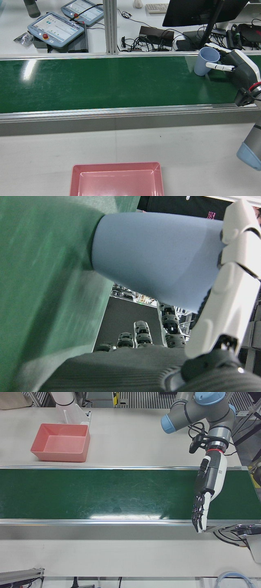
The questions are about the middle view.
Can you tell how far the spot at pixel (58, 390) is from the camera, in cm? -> 7.9 centimetres.
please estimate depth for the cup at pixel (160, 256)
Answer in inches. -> Roughly 4.8 inches from the viewpoint.
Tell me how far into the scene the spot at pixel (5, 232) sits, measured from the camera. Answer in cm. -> Somewhere near 6.2 centimetres.
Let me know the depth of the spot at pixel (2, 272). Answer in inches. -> It's about 2.6 inches away.
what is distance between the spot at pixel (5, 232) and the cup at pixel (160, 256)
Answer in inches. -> Roughly 3.3 inches in a straight line.
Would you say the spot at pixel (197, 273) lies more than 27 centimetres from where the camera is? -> no
